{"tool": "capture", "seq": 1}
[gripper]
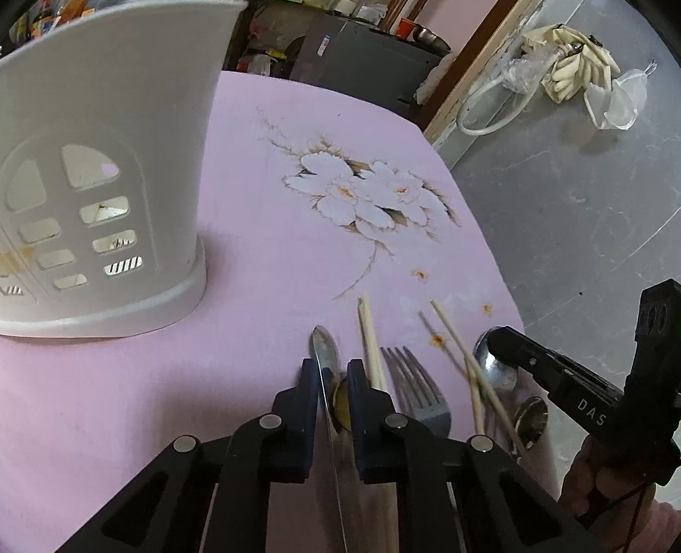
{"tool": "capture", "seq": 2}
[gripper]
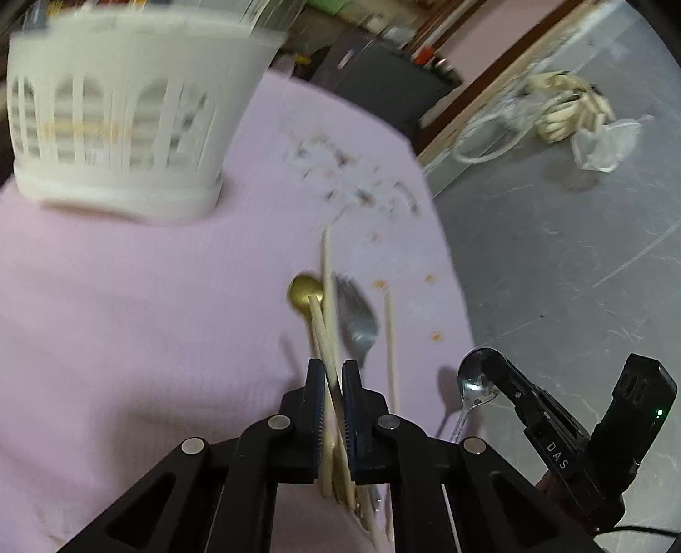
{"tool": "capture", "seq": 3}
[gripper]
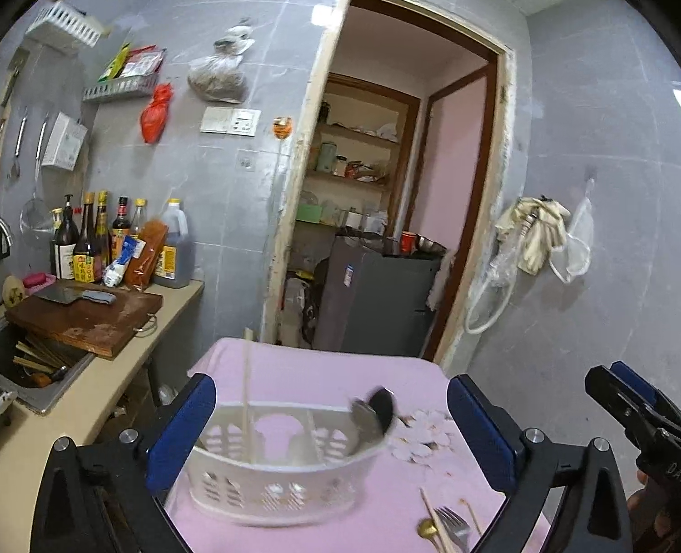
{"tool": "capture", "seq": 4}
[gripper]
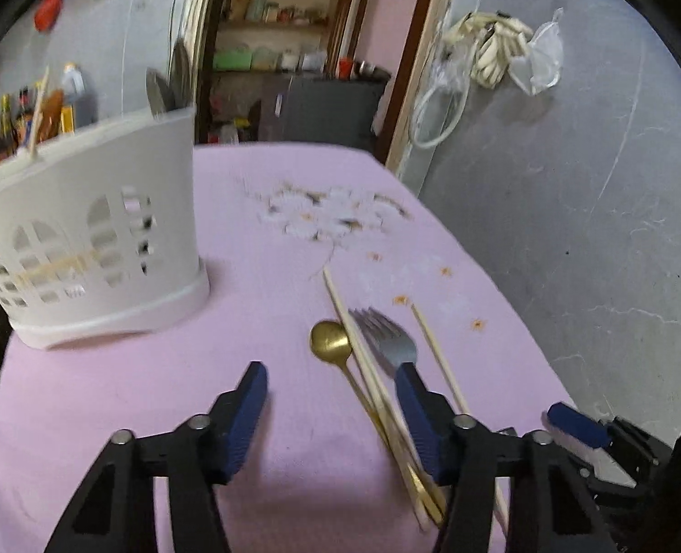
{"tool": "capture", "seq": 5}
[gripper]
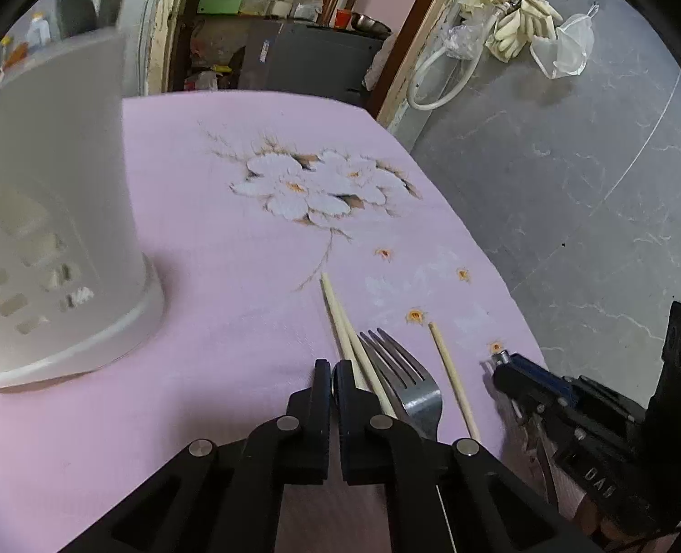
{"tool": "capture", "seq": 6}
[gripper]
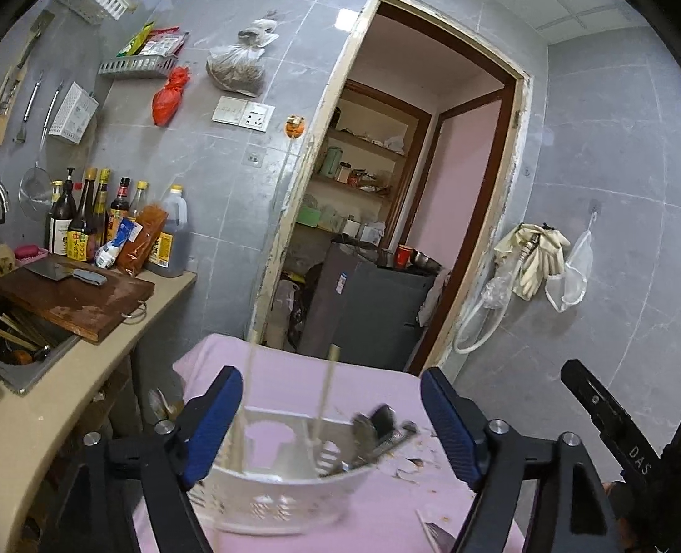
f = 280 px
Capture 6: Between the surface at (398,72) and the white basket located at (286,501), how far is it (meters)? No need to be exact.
2.51 m

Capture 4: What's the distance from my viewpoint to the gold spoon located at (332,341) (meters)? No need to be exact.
0.17 m

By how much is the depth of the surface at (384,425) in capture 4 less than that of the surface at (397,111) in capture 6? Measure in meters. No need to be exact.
1.81 m

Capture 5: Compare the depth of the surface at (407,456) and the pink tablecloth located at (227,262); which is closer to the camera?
the surface at (407,456)

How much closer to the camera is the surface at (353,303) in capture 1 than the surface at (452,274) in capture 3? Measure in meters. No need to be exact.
0.94 m

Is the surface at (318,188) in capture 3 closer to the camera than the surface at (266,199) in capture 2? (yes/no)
no

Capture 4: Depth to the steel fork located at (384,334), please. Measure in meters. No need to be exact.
0.18 m

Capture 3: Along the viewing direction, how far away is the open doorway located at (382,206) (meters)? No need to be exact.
2.24 m

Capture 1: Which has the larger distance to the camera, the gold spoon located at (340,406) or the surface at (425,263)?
the surface at (425,263)

